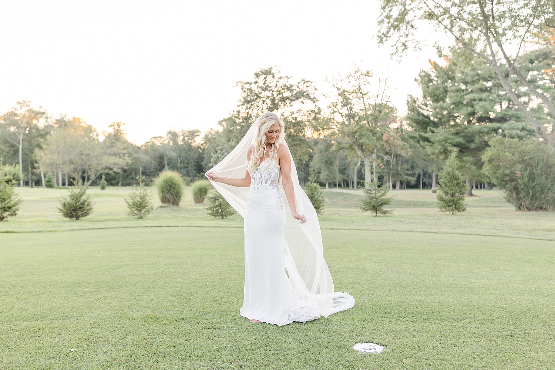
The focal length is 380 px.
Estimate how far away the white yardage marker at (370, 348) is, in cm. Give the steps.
Edge pixels: (352, 347), (384, 347)
Actual size parallel to the image plane ≈ 25.9 cm
Size in the image = 384 - 352 = 32 px
Distance = focal length × actual size / size in the image = 380 × 25.9 / 32 = 307.6 cm
